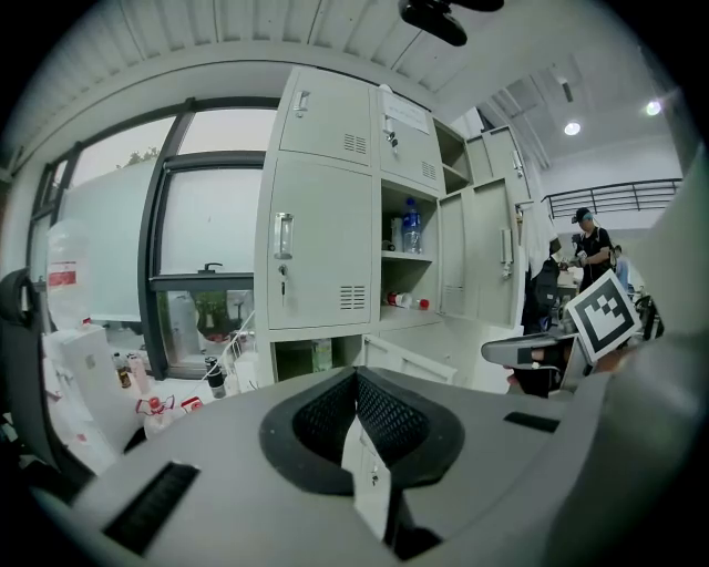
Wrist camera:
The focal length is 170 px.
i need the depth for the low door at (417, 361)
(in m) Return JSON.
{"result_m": 0.309}
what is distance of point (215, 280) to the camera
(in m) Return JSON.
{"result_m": 0.866}
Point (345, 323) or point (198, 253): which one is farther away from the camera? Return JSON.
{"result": "point (198, 253)"}
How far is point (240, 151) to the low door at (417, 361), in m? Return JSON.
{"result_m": 1.496}
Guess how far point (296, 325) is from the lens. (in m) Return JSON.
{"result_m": 0.381}
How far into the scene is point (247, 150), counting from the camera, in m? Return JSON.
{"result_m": 0.871}
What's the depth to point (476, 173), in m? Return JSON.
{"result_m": 0.620}
